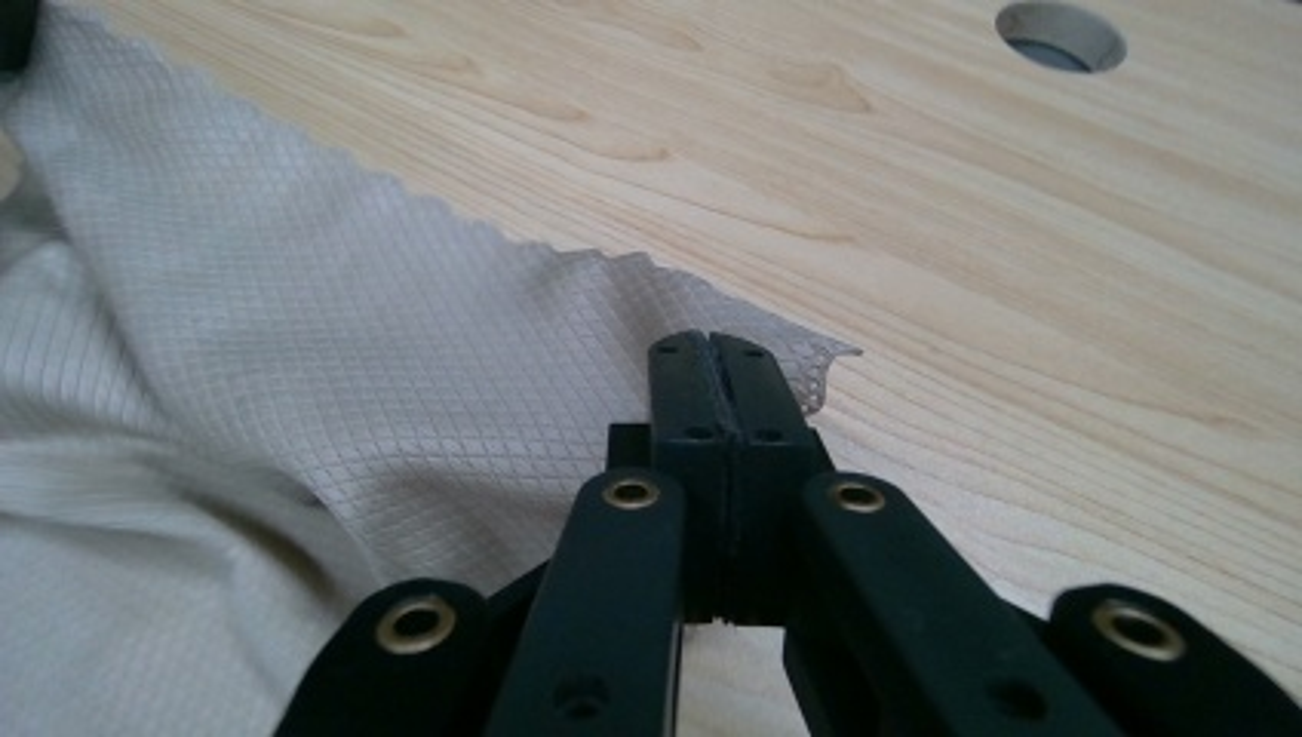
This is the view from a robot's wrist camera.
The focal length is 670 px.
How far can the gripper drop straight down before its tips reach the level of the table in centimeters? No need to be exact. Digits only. 5
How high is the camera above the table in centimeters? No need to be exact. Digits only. 15
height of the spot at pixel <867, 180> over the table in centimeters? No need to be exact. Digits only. 0
